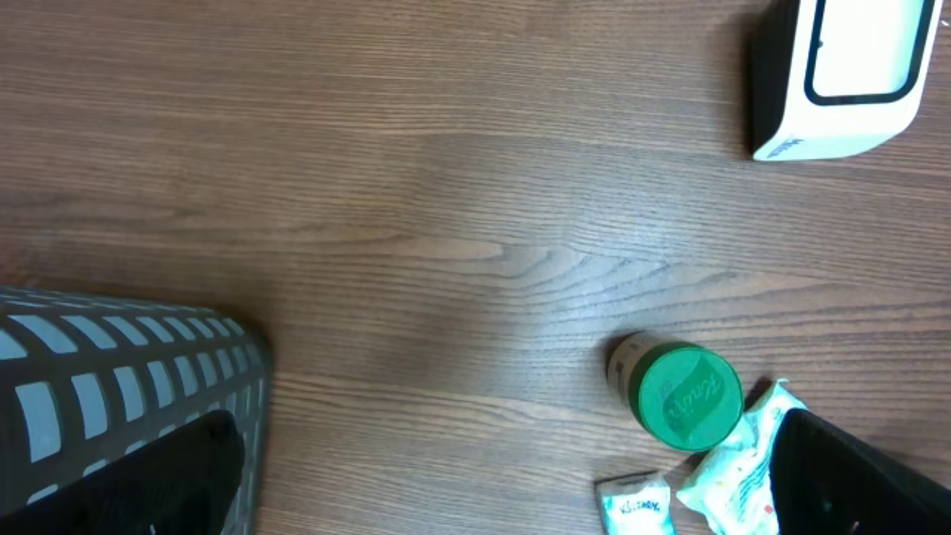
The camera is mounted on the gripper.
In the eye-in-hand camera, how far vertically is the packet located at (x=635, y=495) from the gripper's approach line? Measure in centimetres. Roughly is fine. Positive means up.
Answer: -23
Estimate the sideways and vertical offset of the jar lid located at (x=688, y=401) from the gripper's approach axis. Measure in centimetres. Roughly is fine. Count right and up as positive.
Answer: (13, -13)
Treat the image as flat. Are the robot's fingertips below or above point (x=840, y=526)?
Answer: Above
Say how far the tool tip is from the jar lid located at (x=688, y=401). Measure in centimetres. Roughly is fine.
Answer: 25
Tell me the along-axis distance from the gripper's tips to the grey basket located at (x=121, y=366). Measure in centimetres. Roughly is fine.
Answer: 9
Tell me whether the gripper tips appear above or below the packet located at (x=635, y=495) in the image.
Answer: Above
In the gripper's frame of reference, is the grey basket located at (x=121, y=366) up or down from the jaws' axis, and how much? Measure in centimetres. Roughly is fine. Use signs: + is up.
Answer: -5
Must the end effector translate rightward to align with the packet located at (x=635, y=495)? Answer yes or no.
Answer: Yes
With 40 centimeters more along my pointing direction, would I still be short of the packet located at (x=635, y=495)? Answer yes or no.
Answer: No
